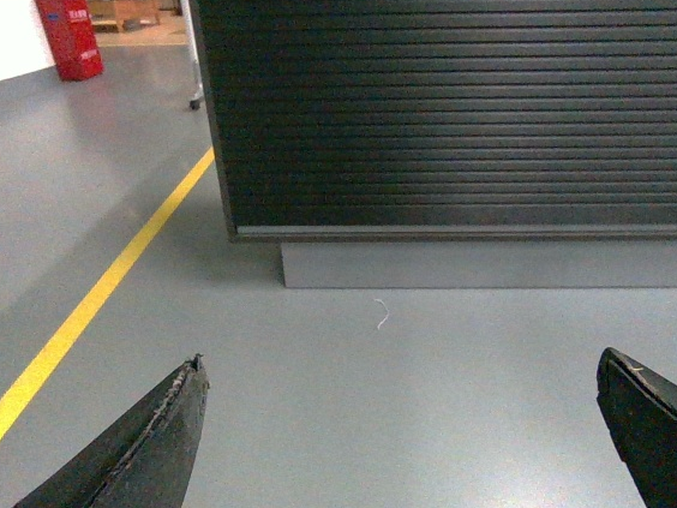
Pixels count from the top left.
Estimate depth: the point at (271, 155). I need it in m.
Roughly 0.93 meters.
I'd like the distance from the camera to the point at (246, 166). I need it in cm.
About 94 centimeters.
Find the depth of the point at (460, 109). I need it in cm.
The depth is 85 centimeters.
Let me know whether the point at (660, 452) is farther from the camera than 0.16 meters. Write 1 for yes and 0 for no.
0
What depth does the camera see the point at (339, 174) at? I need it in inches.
37 inches from the camera.
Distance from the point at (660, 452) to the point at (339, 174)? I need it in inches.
Roughly 34 inches.
